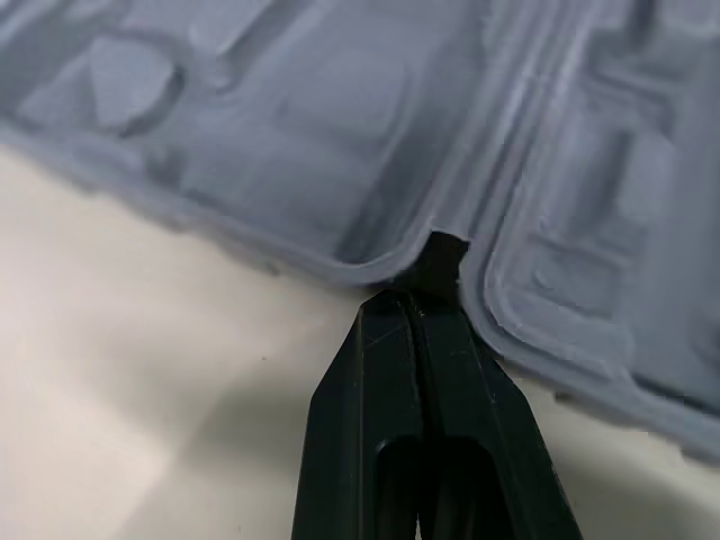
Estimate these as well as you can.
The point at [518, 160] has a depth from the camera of 10 centimetres.
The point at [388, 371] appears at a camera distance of 6 centimetres.
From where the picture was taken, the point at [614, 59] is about 11 centimetres away.
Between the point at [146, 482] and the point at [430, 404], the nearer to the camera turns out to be the point at [430, 404].
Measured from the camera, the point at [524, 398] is 6 centimetres away.
